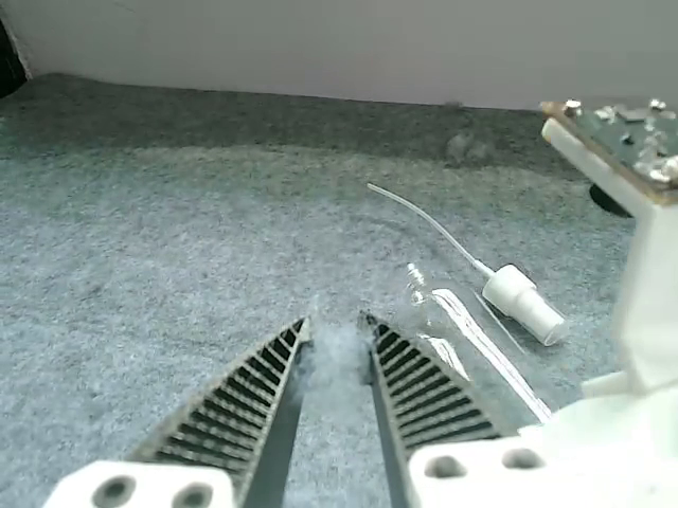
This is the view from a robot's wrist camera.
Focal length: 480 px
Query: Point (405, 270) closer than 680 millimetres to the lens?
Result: yes
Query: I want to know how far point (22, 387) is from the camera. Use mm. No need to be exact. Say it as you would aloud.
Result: two hundred thirty-six millimetres
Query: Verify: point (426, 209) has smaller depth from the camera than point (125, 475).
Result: no
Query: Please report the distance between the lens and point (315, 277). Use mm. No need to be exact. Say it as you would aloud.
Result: two hundred eighty-two millimetres
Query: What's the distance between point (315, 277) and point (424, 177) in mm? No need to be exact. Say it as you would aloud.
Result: one hundred twenty-seven millimetres
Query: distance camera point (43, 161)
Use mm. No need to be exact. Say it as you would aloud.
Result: three hundred ninety-three millimetres
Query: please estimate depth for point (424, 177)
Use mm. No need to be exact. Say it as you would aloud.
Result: three hundred fifty-four millimetres
